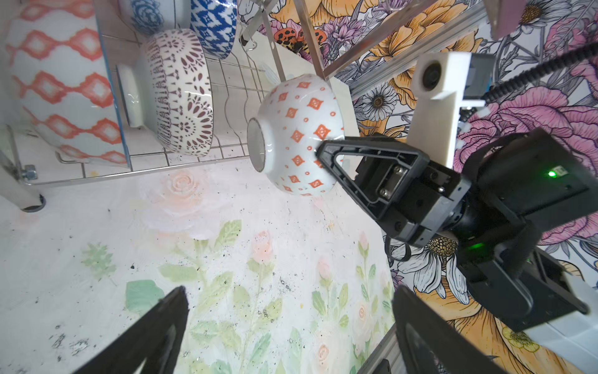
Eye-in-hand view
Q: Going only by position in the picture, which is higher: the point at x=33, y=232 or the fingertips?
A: the point at x=33, y=232
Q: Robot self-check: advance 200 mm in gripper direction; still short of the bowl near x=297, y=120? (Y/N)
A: N
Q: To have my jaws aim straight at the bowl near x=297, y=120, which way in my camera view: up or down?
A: up
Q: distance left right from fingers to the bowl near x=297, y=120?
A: right: 7 mm
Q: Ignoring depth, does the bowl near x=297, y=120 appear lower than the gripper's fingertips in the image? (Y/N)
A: N
